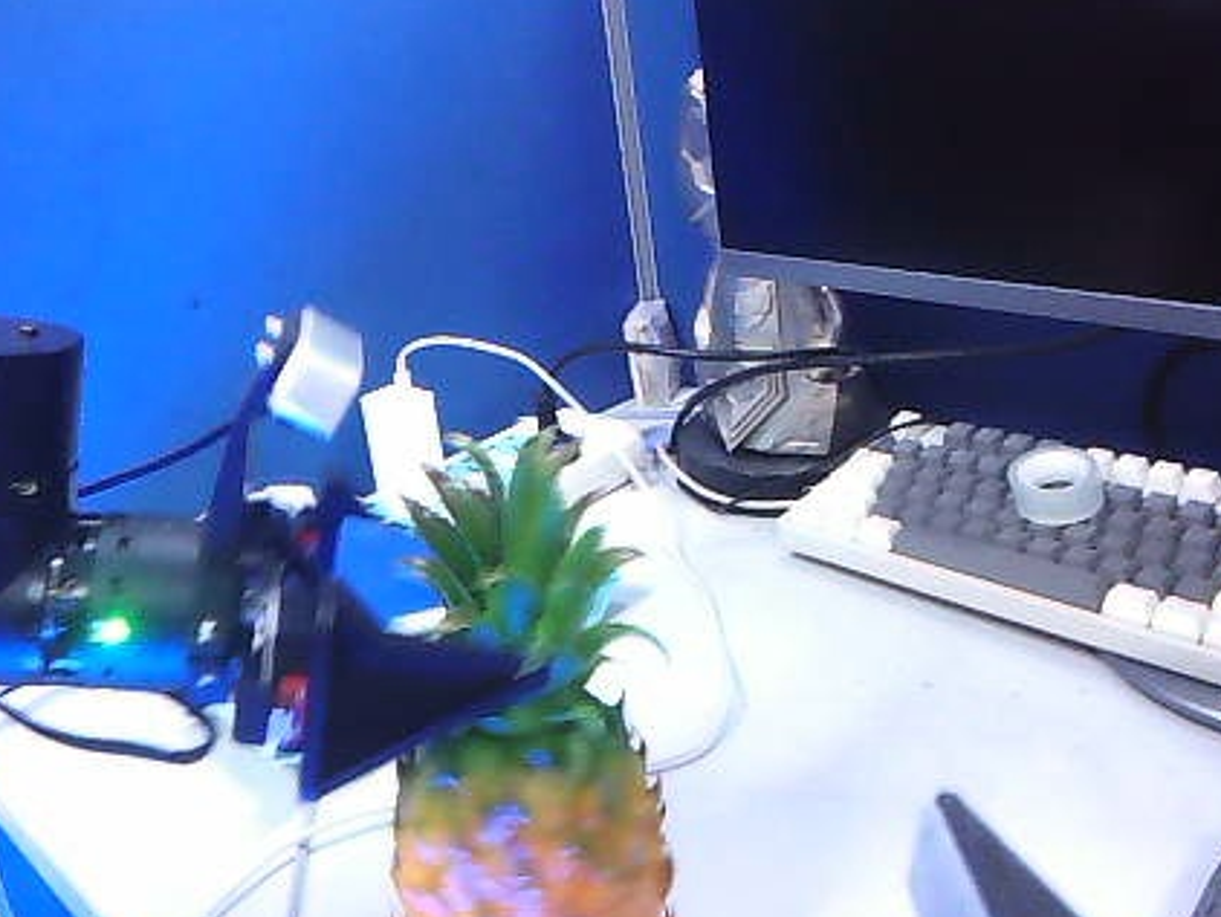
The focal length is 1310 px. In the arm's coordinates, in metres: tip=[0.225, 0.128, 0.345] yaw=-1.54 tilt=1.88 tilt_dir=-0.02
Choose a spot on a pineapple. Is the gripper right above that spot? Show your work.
Pineapple: pixel (533, 860)
Spot straight below the gripper: below the picture
Error right in the picture ≈ -0.023 m
Error up in the picture ≈ 0.306 m
Picture right, in the arm's axes = (cos(yaw), sin(yaw)) = (cos(-1.54), sin(-1.54)) = (0.031, -1.000)
Picture up, in the arm's axes = (-sin(yaw), cos(yaw)) = (1.000, 0.031)
Move = error right × picture right + error up × picture up = -0.023 × (0.031, -1.000) + 0.306 × (1.000, 0.031) = (0.305, 0.032) m
New position = tip + move = (0.225, 0.128) + (0.305, 0.032) = (0.530, 0.160) m
Distance to move = √(0.305² + 0.032²) = 0.307 m
Lined up (within 0.02 m)? 0.307 ≥ 0.02, so no
